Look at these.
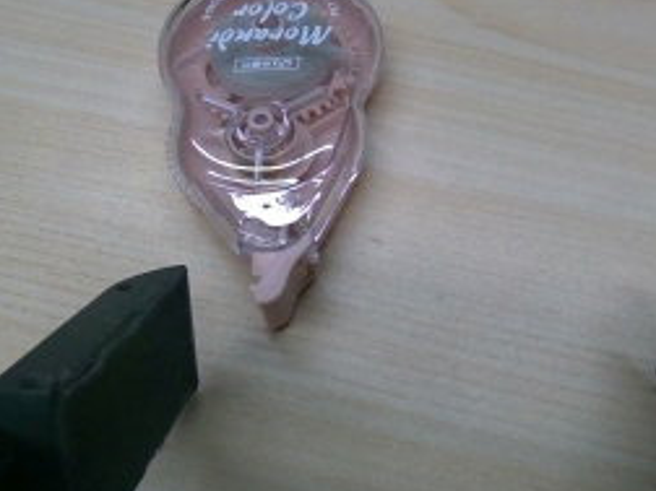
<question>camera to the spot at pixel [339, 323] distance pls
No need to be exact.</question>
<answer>11 cm.</answer>
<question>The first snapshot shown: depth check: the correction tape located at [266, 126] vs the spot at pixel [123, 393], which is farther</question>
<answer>The correction tape located at [266, 126].</answer>
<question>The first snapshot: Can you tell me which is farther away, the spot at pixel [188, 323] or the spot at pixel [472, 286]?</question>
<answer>The spot at pixel [472, 286].</answer>
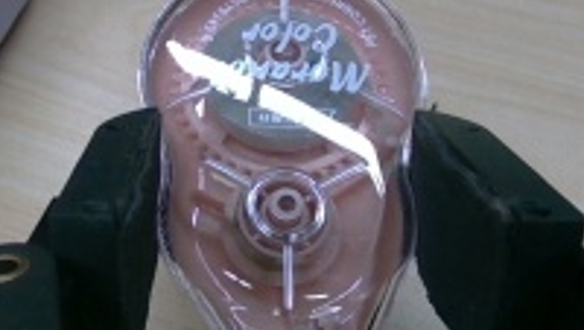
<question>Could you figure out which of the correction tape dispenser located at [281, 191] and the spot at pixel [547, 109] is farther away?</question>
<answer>The spot at pixel [547, 109].</answer>
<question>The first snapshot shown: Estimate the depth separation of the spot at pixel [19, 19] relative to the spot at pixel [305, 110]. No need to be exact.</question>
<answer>4 cm.</answer>
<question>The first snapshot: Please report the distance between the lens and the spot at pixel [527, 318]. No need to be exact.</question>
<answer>11 cm.</answer>
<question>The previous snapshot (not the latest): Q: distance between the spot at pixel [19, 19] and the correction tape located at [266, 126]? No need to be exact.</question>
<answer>9 cm.</answer>
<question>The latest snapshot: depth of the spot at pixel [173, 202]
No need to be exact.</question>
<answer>9 cm.</answer>
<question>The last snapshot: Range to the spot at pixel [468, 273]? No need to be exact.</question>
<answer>8 cm.</answer>
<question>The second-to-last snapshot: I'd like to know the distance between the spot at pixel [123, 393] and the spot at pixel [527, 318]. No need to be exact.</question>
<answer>7 cm.</answer>
